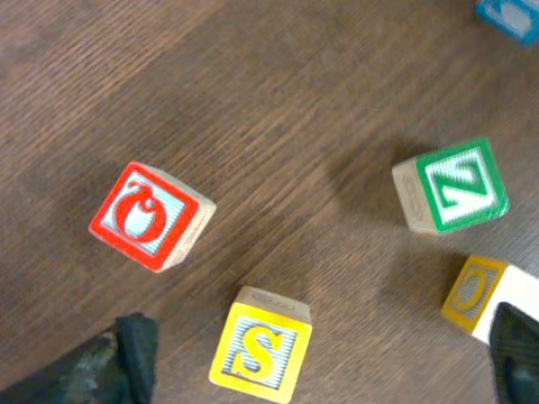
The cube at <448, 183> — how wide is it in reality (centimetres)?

Somewhere near 4.0 cm.

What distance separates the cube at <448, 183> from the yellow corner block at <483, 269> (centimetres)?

Close to 4.3 cm.

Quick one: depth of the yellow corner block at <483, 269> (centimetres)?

15.1 cm from the camera.

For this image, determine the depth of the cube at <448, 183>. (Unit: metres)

Around 0.137 m.

